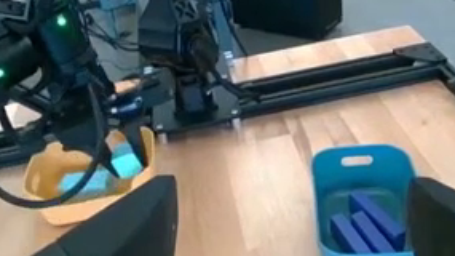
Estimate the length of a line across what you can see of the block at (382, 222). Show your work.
True size ≈ 7.4 cm
Edge pixels: (351, 195), (404, 241)
Size in pixels = √((404 − 351)² + (241 − 195)²) = 70 px
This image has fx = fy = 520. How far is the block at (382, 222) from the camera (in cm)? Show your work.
Distance from the camera = focal length × true size ÷ size in pixels = 520 × 7.4 ÷ 70 = 55.0 cm
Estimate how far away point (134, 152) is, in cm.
60.2
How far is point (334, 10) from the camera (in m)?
2.75
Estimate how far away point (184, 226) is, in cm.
59.2
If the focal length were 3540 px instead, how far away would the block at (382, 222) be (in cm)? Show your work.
Distance from the camera = focal length × true size ÷ size in pixels = 3540 × 7.4 ÷ 70 = 374.2 cm
